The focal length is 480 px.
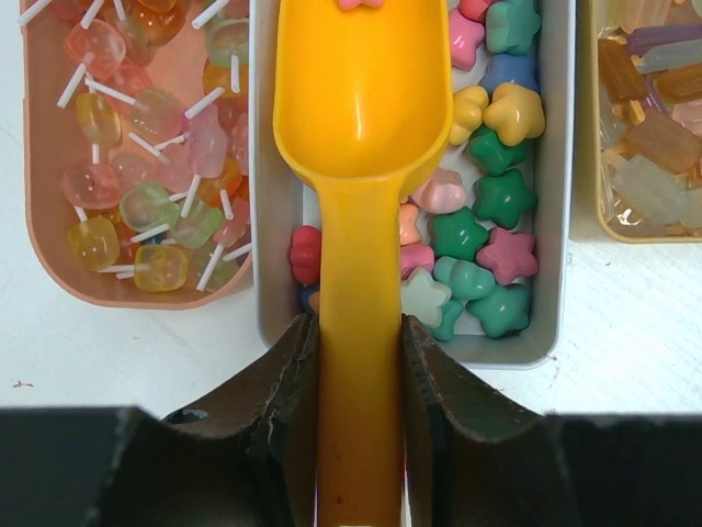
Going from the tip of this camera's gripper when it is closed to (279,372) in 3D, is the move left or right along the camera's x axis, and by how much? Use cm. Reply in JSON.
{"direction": "left", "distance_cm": 1.8}

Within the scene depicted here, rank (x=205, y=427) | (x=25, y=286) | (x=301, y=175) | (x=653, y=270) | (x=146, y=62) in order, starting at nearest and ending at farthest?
(x=205, y=427), (x=301, y=175), (x=653, y=270), (x=146, y=62), (x=25, y=286)

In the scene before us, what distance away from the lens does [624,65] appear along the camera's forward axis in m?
0.17

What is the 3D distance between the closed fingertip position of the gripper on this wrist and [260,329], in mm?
41

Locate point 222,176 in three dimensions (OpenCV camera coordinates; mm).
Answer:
(-53, -36, 197)

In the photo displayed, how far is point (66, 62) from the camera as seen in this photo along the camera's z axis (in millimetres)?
199

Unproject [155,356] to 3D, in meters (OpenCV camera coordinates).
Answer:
(-0.096, 0.046, 0.236)

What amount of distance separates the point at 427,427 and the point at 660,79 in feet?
0.54

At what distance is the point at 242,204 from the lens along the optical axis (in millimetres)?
197

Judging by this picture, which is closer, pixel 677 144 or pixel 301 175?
pixel 301 175

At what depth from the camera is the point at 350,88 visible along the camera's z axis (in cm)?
16.8

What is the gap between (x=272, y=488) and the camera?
7.0 centimetres

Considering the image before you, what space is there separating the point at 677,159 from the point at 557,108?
0.05m

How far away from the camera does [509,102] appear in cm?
17.3

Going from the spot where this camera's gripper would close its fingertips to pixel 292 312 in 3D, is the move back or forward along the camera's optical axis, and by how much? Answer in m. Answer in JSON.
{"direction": "forward", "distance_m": 0.044}

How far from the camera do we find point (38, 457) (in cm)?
3.2

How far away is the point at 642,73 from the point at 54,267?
0.24 m

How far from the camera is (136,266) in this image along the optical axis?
207 mm

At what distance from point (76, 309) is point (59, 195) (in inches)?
2.59

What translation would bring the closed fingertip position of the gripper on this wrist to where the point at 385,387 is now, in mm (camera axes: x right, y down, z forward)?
(5, 10, -31)

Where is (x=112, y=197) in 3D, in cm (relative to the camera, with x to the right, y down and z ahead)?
(-10.5, -2.9, 21.3)

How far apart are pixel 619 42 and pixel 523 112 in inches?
1.82

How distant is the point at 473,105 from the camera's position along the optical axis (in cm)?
17.8

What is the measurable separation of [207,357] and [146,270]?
0.169ft

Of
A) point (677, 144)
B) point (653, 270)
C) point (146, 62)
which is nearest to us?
point (677, 144)

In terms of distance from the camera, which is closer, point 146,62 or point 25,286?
point 146,62
